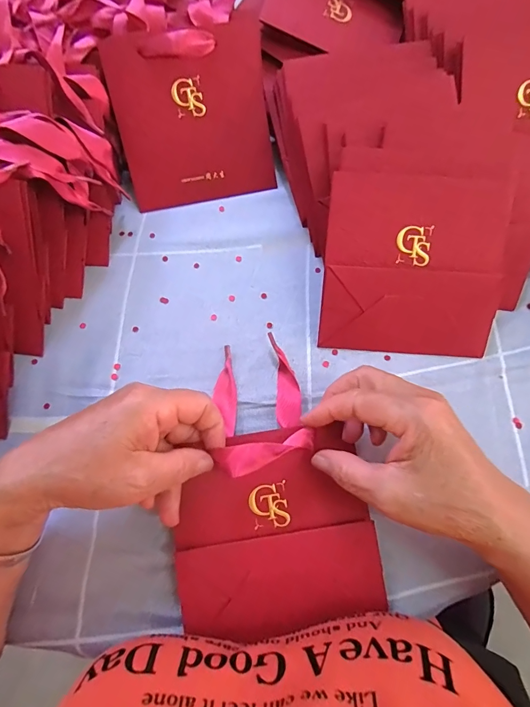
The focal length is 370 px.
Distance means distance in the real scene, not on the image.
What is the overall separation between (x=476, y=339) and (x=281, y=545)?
0.735 feet

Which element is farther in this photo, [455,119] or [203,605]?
[455,119]

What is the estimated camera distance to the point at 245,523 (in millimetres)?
255

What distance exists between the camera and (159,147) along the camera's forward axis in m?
0.351

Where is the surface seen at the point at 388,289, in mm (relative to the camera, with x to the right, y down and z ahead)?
(99, -51, 294)

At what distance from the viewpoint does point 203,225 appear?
364mm

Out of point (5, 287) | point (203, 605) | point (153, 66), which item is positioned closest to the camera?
point (203, 605)

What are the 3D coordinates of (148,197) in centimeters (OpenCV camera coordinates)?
(-11.5, -15.4, 36.4)

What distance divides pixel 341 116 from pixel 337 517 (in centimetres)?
32.3

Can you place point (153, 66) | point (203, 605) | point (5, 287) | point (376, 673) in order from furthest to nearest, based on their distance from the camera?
point (153, 66) > point (5, 287) > point (203, 605) > point (376, 673)

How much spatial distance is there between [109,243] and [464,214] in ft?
1.020

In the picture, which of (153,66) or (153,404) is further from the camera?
(153,66)

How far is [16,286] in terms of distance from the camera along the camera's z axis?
0.299 m

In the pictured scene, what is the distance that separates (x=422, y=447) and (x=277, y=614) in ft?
0.493

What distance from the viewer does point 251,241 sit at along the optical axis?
0.358 m

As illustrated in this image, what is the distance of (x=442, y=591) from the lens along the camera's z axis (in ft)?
0.848

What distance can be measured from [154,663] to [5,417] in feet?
0.695

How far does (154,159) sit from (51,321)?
180 mm

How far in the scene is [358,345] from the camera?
311 mm

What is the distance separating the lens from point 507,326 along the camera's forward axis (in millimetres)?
325

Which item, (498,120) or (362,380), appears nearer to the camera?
(362,380)

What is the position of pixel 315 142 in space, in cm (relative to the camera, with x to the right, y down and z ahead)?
(4.3, -18.1, 31.7)

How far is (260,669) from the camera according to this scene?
20.8 cm
